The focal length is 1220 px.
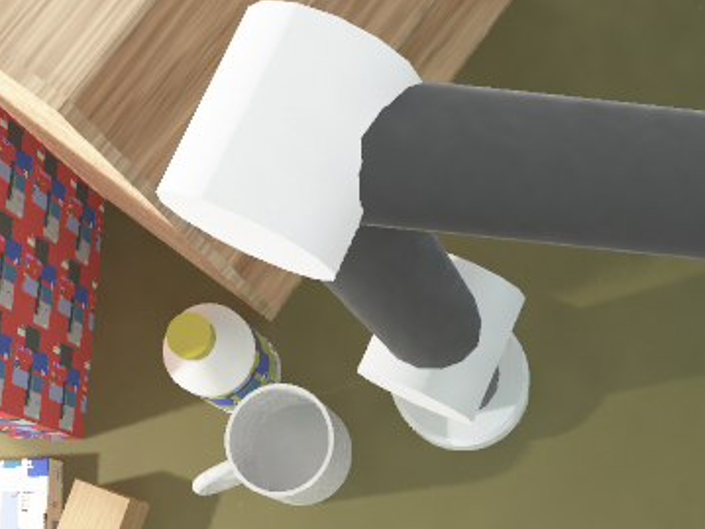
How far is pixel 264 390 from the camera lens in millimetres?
839

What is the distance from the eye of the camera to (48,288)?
34.10 inches

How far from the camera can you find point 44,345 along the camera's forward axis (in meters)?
0.859

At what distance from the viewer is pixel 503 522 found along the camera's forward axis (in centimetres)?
87.1

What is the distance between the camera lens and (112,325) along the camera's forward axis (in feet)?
3.125

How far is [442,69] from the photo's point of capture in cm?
95.6

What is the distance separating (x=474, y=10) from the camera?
96.5cm

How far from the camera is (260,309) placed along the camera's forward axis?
895 millimetres

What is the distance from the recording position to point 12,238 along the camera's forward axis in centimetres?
80.7
